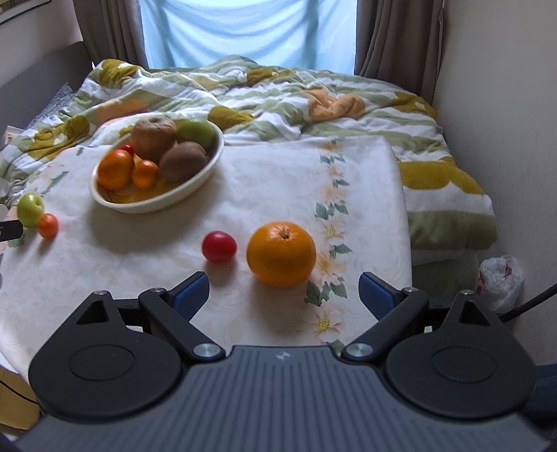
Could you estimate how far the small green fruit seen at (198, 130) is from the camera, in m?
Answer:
around 0.314 m
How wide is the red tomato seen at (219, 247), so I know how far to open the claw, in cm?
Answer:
around 3.1 cm
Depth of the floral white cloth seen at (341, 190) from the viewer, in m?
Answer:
around 0.300 m
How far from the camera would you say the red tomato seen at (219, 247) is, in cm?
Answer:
around 22.6 cm
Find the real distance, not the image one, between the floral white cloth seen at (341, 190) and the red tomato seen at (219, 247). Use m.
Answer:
around 0.156 m
